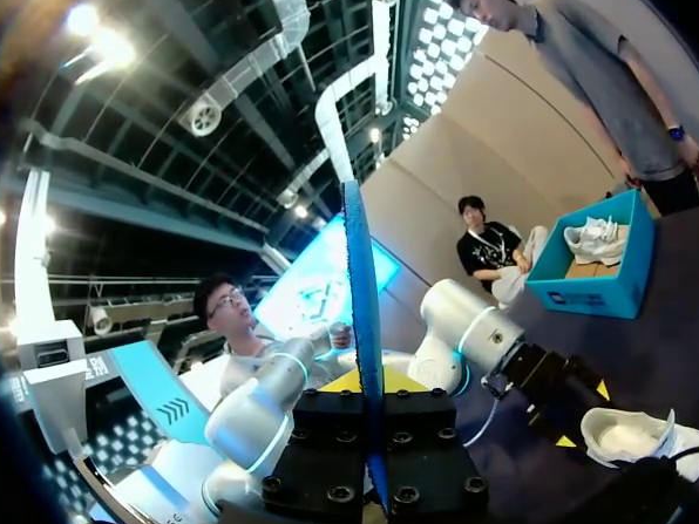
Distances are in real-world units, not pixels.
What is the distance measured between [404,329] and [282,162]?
579.2cm

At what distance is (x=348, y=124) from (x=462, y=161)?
5658 mm

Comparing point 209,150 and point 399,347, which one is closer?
point 399,347

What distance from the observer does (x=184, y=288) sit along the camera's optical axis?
567.7 centimetres

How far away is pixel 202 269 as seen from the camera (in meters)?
5.934

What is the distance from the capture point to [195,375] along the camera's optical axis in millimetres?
2396

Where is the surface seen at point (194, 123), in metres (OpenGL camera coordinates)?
(-3.561, 3.108, -4.083)

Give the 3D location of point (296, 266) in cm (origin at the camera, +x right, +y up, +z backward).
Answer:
(-41.0, -3.3, -186.7)

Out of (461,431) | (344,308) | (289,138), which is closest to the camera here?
(461,431)

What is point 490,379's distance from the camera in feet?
1.045

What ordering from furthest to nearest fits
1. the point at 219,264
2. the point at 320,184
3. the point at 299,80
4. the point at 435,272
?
the point at 320,184 > the point at 219,264 > the point at 299,80 > the point at 435,272

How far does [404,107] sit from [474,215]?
5996mm

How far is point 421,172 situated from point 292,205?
569.7 cm

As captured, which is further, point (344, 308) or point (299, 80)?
point (299, 80)

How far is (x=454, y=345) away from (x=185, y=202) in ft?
21.115

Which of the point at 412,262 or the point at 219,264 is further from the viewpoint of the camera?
the point at 219,264

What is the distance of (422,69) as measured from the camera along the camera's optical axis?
4557 millimetres

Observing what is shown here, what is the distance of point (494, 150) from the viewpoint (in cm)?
188.6

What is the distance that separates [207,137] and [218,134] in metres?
0.296

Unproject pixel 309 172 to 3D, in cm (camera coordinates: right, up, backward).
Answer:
(-114.8, 245.3, -645.5)

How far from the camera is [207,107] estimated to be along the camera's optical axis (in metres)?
4.098

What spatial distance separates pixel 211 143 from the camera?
4608 mm

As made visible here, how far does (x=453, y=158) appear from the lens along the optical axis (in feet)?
6.365
